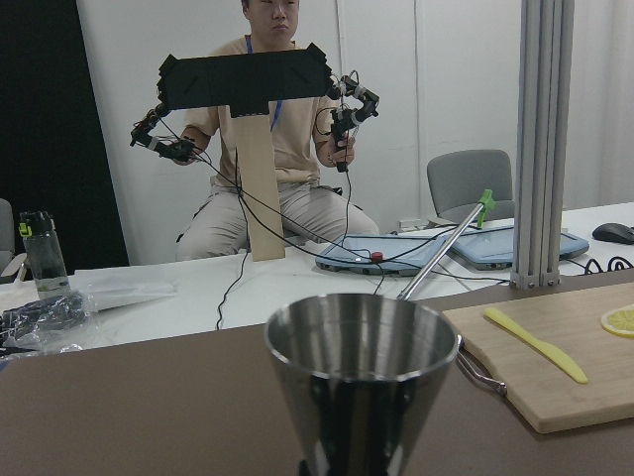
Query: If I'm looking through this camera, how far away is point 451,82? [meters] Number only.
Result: 2.59
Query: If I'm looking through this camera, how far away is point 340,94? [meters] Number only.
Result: 1.26
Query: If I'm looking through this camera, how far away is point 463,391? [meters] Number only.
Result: 0.50
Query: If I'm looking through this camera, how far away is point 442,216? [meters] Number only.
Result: 2.11
